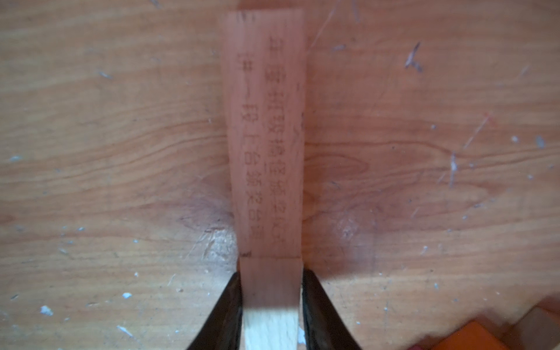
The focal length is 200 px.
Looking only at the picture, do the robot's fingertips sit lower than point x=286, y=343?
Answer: No.
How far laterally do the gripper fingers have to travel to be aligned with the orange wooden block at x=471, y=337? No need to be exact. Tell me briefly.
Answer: Close to 0.10 m to the right.
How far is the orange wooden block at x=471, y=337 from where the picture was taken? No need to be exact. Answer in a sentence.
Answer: I'd say 0.10 m.
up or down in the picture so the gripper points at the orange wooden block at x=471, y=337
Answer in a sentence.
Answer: It has to go down to point at the orange wooden block at x=471, y=337.
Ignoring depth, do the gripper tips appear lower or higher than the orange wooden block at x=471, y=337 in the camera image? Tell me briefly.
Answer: The gripper tips are higher in the camera image.
